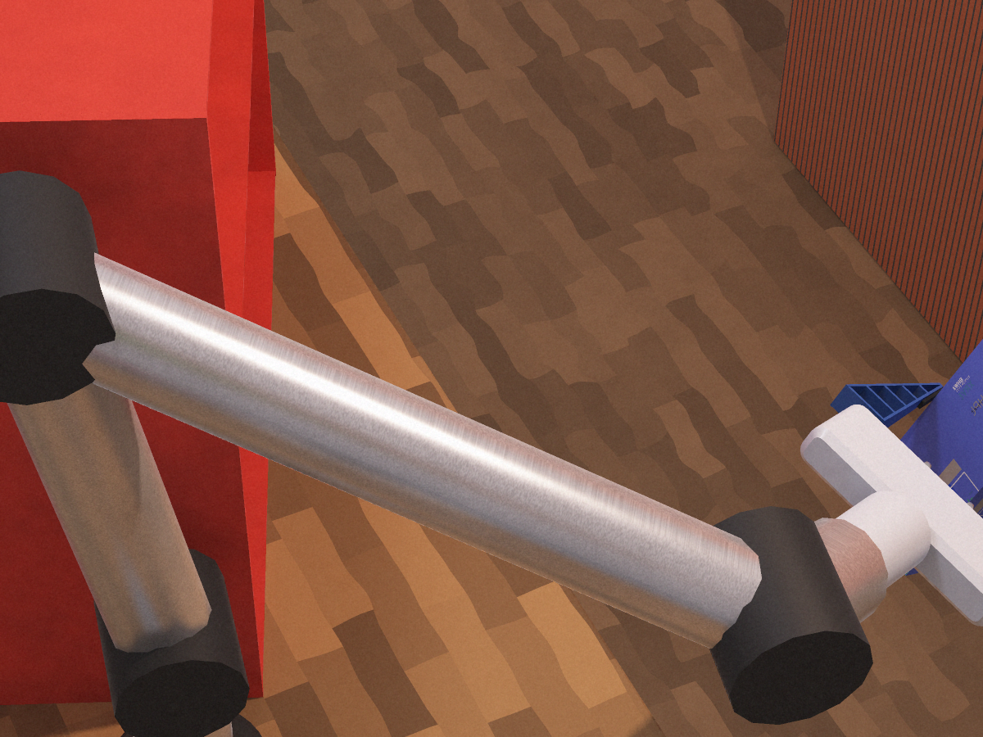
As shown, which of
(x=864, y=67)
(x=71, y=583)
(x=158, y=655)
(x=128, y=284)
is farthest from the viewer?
(x=864, y=67)

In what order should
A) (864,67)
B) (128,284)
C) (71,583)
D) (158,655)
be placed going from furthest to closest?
(864,67), (71,583), (158,655), (128,284)

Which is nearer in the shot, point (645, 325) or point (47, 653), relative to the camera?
point (47, 653)

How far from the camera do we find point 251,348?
3.852ft

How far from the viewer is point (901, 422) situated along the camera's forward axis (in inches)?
114.95

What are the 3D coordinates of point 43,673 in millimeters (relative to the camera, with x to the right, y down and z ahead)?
(-288, 196, 1544)

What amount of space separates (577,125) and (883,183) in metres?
0.47

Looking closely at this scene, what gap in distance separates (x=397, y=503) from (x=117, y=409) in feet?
0.50

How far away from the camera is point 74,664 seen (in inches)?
60.58

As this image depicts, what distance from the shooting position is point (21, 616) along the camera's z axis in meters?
1.50

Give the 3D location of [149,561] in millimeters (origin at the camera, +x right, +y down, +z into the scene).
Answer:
(-185, 104, 1302)

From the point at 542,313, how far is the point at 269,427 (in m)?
1.87

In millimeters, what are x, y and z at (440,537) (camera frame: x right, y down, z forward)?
(-35, 117, 1668)

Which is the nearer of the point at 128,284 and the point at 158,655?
the point at 128,284

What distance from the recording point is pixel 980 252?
2859 mm

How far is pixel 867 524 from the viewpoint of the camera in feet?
4.32

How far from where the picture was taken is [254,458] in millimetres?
1708

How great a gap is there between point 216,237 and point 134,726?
30.2 cm

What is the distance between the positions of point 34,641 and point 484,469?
44.7 centimetres

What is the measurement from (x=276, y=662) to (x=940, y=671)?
1.26 metres

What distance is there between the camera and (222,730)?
4.742 ft

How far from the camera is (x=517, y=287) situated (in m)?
3.07
